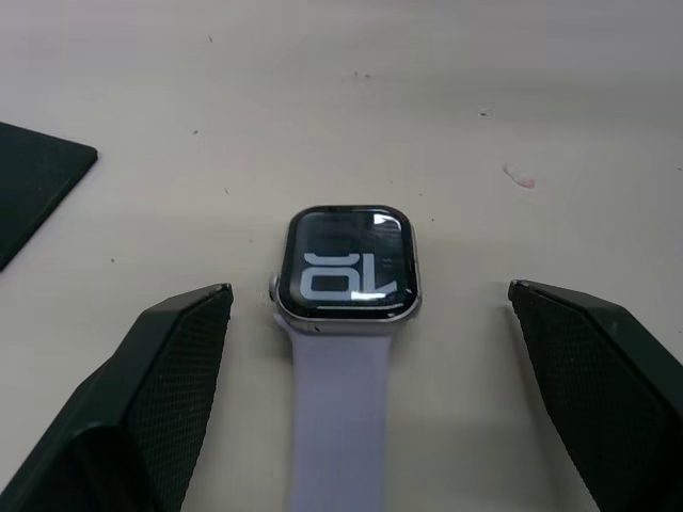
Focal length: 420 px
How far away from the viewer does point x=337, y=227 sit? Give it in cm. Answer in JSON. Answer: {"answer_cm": 11.1}
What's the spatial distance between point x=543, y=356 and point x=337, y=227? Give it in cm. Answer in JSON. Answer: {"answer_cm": 5.7}
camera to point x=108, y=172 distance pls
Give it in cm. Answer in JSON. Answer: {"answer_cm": 15.4}
